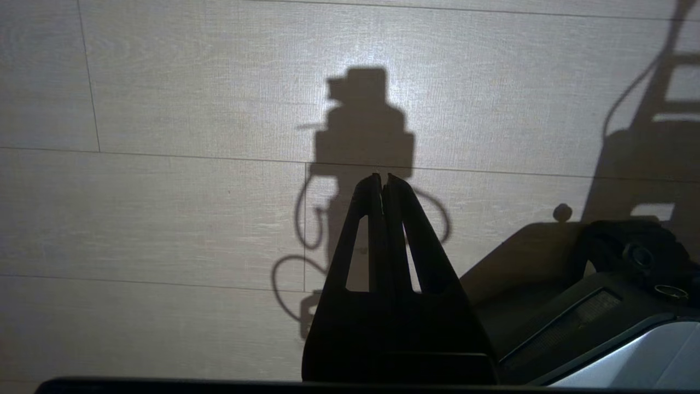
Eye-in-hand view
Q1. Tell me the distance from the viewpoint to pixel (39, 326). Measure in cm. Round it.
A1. ~58 cm

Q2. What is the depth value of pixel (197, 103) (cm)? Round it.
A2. ~47 cm

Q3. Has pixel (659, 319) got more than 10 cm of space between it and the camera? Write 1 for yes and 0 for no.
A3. 1

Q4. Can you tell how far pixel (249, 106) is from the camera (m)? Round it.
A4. ~0.47 m

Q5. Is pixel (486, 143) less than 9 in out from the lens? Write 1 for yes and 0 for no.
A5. 0

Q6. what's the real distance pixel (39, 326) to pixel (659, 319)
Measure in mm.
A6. ~817 mm

